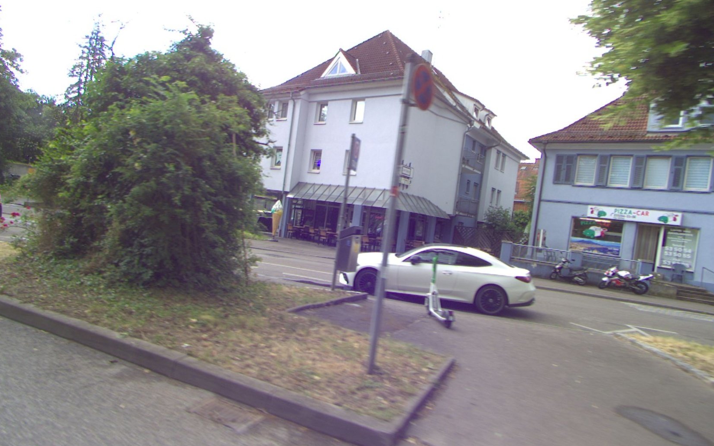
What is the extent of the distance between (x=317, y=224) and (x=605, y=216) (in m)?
16.7

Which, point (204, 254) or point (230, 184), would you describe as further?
point (230, 184)

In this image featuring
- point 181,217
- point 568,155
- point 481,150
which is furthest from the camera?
point 481,150

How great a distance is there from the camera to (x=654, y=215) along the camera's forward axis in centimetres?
2153

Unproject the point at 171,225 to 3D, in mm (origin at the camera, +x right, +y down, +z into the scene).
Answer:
(-2627, 29, 6001)

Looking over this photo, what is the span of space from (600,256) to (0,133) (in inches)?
1908

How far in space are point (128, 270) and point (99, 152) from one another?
1595mm

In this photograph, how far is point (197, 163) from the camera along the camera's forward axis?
6.08 meters

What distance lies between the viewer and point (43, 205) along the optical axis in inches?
270

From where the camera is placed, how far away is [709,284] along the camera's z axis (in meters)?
20.2

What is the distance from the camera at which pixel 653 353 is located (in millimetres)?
7146

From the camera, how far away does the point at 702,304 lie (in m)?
18.6

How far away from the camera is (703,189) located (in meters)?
20.8

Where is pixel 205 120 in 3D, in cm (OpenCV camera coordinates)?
(-209, -136, 585)

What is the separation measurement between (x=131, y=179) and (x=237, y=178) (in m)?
1.40

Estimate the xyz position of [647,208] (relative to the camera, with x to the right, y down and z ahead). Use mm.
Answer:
(14625, -708, 21858)

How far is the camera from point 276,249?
762 inches

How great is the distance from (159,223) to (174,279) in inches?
31.0

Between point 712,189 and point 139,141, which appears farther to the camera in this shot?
point 712,189

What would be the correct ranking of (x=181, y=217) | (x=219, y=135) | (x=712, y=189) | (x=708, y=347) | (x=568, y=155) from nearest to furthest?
(x=181, y=217) → (x=219, y=135) → (x=708, y=347) → (x=712, y=189) → (x=568, y=155)

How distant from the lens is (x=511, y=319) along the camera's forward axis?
981 centimetres

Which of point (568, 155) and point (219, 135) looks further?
point (568, 155)

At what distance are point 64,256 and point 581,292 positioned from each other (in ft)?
57.0
